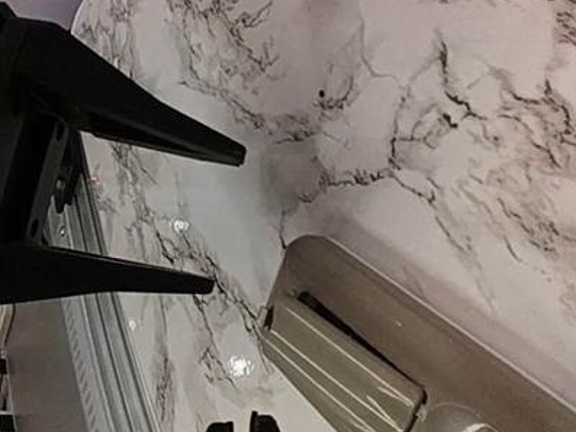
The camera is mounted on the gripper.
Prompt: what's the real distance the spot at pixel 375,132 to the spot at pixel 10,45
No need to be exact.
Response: 123 mm

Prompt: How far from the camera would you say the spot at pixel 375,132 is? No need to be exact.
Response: 170 mm

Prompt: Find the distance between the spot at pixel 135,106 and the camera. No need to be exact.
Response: 145 mm

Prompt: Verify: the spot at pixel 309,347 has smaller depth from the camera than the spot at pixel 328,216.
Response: yes

